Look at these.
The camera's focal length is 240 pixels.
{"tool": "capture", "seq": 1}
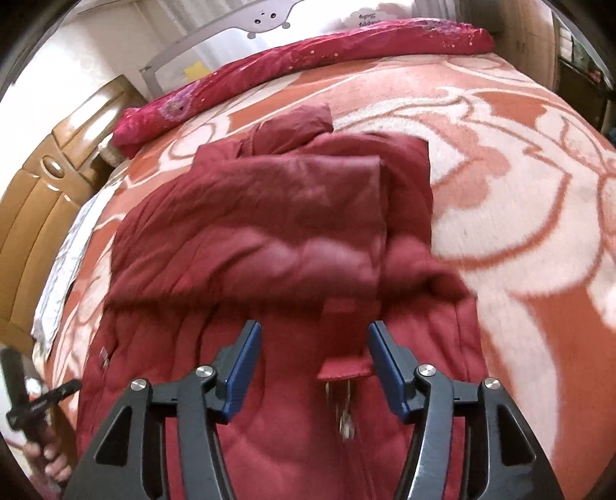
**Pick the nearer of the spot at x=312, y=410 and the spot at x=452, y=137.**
The spot at x=312, y=410.

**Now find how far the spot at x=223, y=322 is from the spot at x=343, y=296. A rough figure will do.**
About 108mm.

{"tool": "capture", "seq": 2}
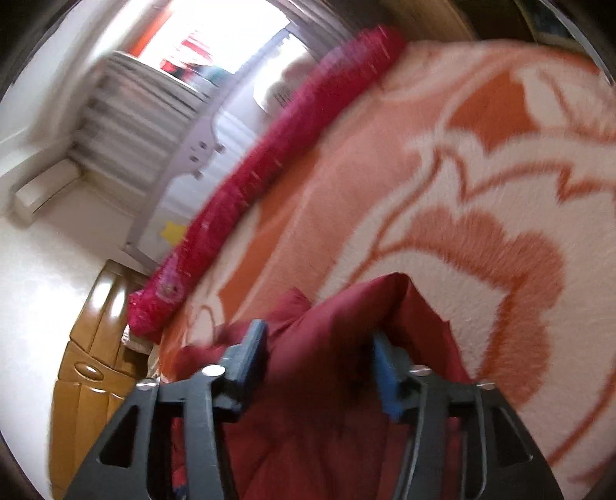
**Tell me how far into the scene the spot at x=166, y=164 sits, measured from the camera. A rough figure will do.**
About 1113mm.

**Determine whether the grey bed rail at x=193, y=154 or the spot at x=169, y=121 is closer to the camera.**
The grey bed rail at x=193, y=154.

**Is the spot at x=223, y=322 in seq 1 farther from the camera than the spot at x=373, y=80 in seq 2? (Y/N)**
N.

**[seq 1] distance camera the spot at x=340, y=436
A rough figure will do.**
About 120mm.

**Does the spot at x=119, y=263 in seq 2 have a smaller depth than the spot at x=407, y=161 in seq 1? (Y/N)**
N.

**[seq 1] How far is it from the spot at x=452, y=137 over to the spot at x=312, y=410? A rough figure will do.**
About 370mm.

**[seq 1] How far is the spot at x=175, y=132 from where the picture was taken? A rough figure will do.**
About 731mm.

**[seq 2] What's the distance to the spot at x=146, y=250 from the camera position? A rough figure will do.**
About 1429mm.

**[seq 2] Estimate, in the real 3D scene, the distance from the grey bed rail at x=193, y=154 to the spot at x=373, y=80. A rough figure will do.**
About 1040mm.

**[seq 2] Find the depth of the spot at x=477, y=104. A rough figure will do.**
About 240mm.

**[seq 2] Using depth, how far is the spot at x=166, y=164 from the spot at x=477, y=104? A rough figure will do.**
About 1458mm.

